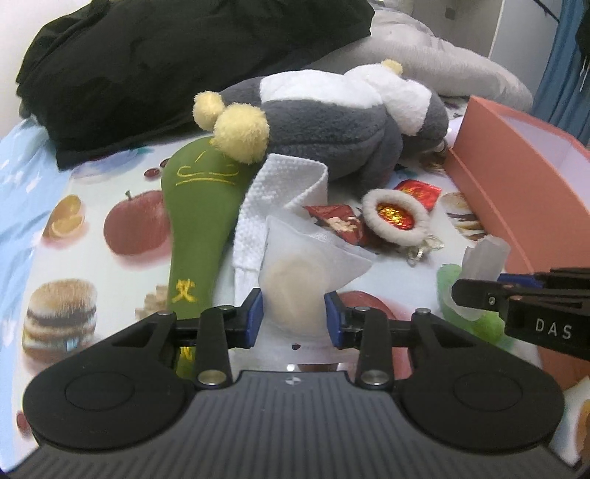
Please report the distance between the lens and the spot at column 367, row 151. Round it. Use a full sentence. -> Measured from the camera, the spot at column 367, row 151 is 24 cm away.
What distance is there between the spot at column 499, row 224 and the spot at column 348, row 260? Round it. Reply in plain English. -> Straight-line distance, the spot at column 499, row 224 to the spot at column 348, row 260: 21 cm.
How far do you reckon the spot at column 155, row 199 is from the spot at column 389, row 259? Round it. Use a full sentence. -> As the crow flies, the spot at column 155, row 199 to the spot at column 389, row 259 is 24 cm.
